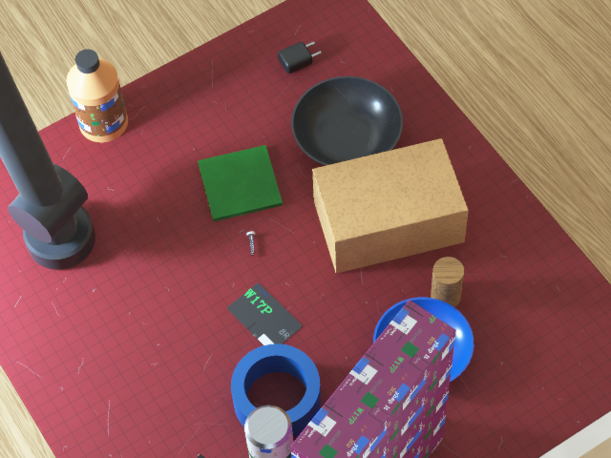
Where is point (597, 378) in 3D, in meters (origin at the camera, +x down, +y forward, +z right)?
(0.184, 1.835, 0.359)

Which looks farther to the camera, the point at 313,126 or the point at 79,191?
the point at 313,126

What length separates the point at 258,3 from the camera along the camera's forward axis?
9.572 feet

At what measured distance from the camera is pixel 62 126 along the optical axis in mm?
2049

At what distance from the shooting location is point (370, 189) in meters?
1.884

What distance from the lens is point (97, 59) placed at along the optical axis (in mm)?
1922

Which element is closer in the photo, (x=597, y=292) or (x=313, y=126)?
(x=597, y=292)

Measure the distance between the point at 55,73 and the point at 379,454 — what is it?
150.3 centimetres

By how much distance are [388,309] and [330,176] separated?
0.610ft

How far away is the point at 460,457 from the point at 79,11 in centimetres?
147.2

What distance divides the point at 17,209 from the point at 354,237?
1.372 ft

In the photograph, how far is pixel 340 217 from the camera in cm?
186.5

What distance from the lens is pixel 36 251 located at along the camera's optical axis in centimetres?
191.2

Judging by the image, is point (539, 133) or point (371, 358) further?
point (539, 133)

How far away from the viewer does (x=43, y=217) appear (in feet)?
6.011

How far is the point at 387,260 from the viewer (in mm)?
1923

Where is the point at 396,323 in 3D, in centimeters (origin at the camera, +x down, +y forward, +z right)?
(9.9, 154.8, 9.5)
